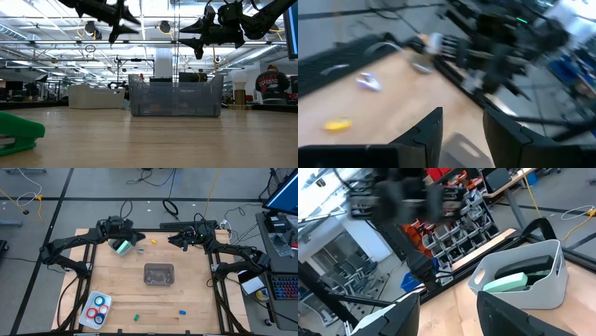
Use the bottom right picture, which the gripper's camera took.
Where does the stapler at pixel (506, 282) sit laterally compared with the fingertips?
Answer: 16.7 cm to the right.
From the tips of the fingers, how far forward along the approach axis is the stapler at pixel (506, 282)?
Answer: The stapler at pixel (506, 282): 29.5 cm.
